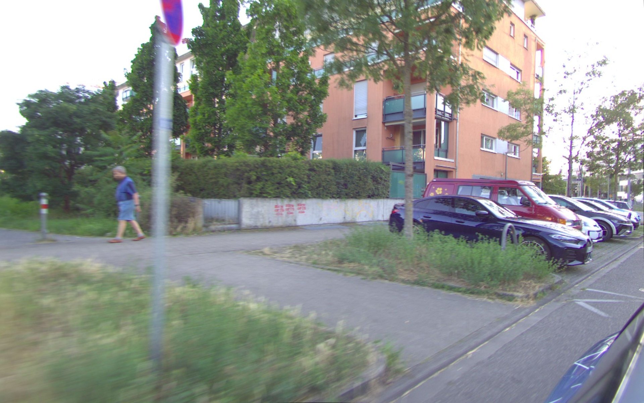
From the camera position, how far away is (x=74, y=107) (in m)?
11.8

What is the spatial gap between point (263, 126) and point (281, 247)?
7366 mm

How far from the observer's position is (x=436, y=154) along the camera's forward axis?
17830 millimetres

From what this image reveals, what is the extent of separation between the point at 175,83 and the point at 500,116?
82.8 feet

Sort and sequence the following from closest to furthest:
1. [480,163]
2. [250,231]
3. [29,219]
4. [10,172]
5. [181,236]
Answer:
[181,236] → [250,231] → [29,219] → [10,172] → [480,163]

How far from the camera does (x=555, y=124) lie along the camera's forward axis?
14521mm

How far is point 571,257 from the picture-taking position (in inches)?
264

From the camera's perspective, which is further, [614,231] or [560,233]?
[614,231]

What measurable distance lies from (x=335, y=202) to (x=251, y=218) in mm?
3780

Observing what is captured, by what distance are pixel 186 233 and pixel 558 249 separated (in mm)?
8860

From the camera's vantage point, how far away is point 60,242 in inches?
287

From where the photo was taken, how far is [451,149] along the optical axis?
63.2ft

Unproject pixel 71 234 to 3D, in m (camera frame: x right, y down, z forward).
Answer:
(-6.68, 0.96, 9.04)

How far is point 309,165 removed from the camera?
11.9 meters

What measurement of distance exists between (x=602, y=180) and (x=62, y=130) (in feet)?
184

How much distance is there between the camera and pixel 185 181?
12.8 m

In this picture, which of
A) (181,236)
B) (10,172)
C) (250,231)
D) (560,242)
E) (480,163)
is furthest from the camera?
(480,163)

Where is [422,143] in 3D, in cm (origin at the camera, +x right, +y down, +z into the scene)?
(645, -317, 2049)

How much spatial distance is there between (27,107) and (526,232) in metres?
16.4

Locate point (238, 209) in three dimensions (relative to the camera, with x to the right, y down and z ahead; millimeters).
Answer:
(-2533, 347, 10680)

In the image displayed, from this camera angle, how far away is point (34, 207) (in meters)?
14.5

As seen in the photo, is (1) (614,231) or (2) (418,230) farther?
(1) (614,231)

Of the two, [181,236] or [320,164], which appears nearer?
[181,236]
